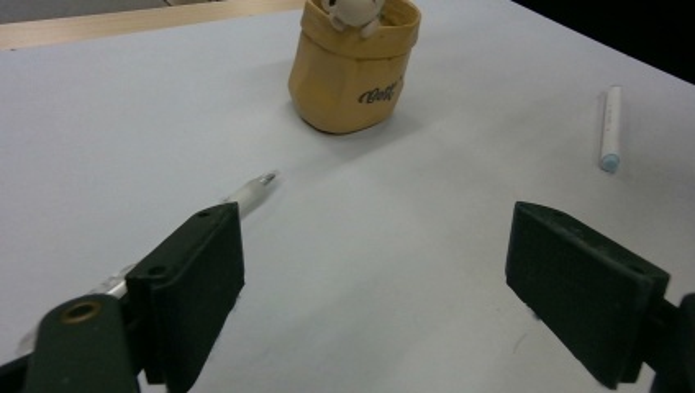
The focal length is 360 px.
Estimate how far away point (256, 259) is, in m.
0.181
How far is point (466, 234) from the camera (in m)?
0.214
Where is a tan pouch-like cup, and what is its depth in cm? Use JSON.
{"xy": [348, 69], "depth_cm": 22.1}
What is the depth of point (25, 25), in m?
0.329
